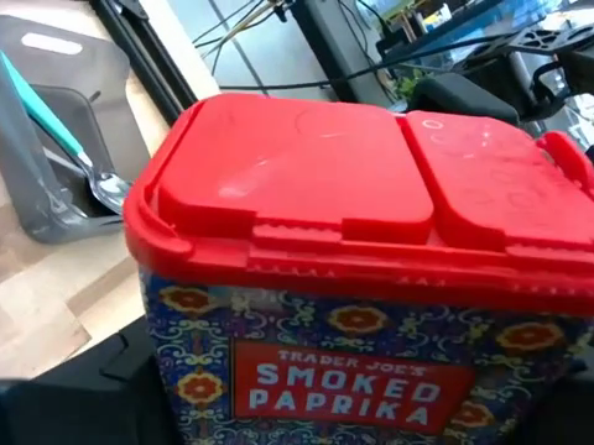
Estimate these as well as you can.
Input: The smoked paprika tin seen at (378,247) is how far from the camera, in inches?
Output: 1.9 inches
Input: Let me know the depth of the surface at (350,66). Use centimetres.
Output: 95.1 centimetres
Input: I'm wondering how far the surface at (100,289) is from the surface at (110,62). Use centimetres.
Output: 25.9 centimetres
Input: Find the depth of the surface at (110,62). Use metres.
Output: 0.451 metres
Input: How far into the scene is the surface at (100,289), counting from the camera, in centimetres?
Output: 39.8 centimetres
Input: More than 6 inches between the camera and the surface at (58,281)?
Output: Yes
